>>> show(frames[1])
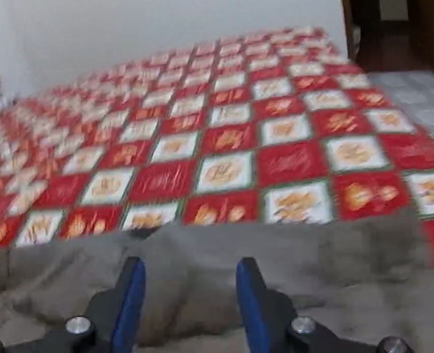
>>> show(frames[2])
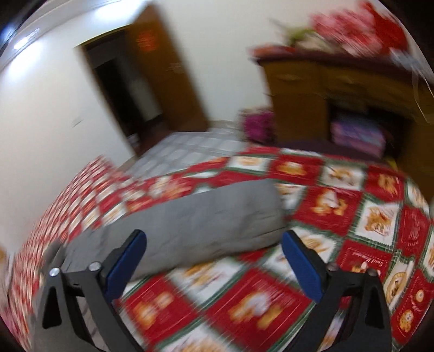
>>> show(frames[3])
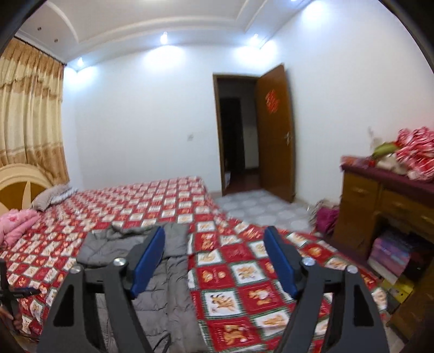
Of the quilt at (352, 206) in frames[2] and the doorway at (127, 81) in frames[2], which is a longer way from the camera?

the doorway

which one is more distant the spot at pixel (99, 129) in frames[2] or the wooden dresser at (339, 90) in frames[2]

the spot at pixel (99, 129) in frames[2]

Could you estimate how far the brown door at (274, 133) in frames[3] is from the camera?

2.3 m

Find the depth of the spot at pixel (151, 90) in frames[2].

2.2 m

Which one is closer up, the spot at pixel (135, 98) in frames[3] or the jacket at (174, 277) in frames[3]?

the jacket at (174, 277) in frames[3]

